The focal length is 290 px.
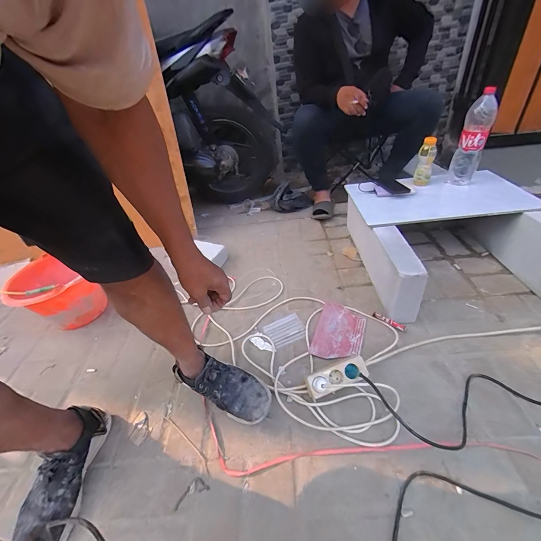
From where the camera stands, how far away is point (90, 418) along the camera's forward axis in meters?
0.668

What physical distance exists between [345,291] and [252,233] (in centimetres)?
58.1

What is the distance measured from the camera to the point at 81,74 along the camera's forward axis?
228 millimetres

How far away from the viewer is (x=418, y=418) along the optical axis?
0.667 meters

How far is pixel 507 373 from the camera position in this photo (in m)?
0.724

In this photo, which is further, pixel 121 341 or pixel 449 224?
pixel 449 224

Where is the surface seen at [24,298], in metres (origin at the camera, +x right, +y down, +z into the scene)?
(-0.733, 0.084, 0.855)

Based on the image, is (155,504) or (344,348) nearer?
(155,504)

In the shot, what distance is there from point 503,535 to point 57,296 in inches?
46.39

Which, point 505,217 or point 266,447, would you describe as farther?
point 505,217

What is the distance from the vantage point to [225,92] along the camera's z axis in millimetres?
1333

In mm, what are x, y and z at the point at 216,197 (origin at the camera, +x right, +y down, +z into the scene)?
(-331, -448, 1753)

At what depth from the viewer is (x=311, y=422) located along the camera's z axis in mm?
682

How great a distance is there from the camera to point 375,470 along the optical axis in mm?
600

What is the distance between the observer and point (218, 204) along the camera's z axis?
174.3 centimetres

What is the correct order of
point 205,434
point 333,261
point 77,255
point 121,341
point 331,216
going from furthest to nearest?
point 331,216, point 333,261, point 121,341, point 205,434, point 77,255

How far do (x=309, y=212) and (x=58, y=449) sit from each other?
1280 millimetres

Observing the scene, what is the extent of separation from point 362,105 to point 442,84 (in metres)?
0.905

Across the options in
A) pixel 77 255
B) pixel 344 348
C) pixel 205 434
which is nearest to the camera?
pixel 77 255

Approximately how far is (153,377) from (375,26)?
4.997ft

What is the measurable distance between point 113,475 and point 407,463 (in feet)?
2.132

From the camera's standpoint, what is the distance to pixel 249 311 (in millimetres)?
1005

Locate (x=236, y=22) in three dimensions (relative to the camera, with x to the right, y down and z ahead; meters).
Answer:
(-0.180, -1.299, 1.501)
